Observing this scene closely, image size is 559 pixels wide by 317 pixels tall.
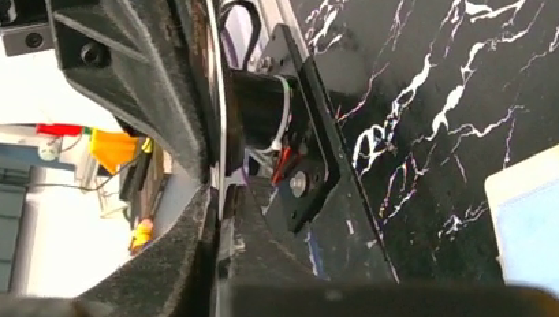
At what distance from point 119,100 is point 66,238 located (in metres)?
2.78

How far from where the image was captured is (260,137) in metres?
0.46

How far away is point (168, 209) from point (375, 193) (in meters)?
0.53

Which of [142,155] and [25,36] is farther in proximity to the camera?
[142,155]

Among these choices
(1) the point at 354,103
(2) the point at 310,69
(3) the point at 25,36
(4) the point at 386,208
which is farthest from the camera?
(2) the point at 310,69

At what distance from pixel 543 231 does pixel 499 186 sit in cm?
3.1

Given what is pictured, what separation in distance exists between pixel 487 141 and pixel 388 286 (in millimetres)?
262

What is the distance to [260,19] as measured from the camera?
0.57m

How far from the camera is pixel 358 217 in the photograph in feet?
1.24

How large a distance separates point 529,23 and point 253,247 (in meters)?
0.22

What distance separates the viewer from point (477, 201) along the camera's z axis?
0.926 ft

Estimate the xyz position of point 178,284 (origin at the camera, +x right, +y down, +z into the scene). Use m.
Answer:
(-0.014, 0.017, 0.081)

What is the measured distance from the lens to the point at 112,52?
19.0 cm

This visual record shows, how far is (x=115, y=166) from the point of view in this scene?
1.02 m

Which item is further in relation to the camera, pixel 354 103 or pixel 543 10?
pixel 354 103

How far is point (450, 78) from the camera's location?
1.024ft

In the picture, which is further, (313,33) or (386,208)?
(313,33)

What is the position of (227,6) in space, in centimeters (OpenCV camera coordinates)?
(-4.8, -13.9, 53.0)

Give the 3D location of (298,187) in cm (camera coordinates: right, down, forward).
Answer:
(1.4, 2.1, 44.7)

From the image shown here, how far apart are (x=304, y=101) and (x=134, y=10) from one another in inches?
12.59

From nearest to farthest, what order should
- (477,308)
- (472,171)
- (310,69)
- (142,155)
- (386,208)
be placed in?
1. (477,308)
2. (472,171)
3. (386,208)
4. (310,69)
5. (142,155)

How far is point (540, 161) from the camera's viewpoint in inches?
9.56

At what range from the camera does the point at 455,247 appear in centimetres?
28.9
